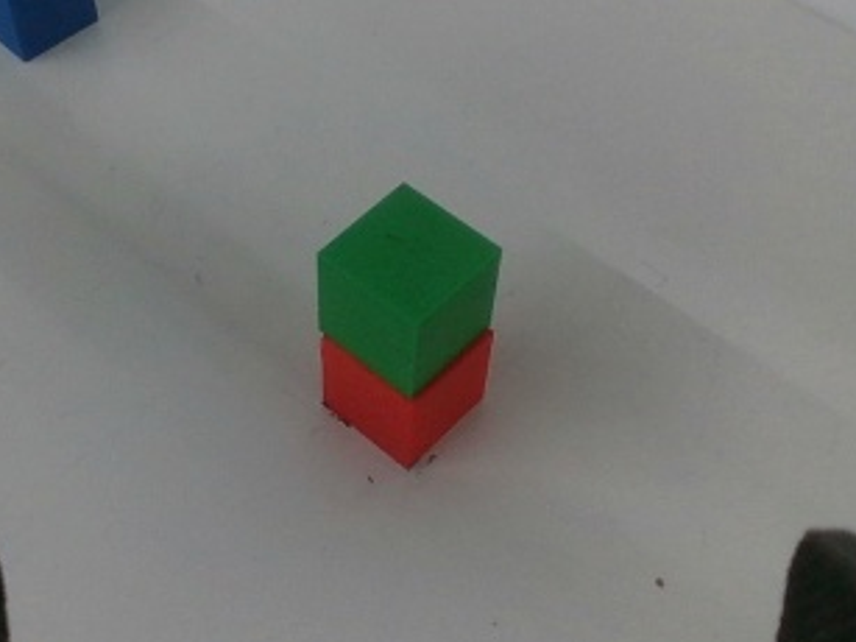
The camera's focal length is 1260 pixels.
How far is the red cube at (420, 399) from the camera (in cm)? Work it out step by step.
Real size ≈ 6.6 cm
Endpoints: (323, 403), (479, 398)
Size in pixels = √((479 - 323)² + (403 - 398)²) = 156 px
Depth = focal length × real size / size in pixels = 1260 × 6.6 / 156 = 53.3 cm
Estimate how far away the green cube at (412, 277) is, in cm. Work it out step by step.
Real size ≈ 6.5 cm
Endpoints: (354, 353), (456, 221)
Size in pixels = √((456 - 354)² + (353 - 221)²) = 167 px
Depth = focal length × real size / size in pixels = 1260 × 6.5 / 167 = 49.0 cm
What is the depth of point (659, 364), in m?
0.56
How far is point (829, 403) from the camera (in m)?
0.55
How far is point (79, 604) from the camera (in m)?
0.50
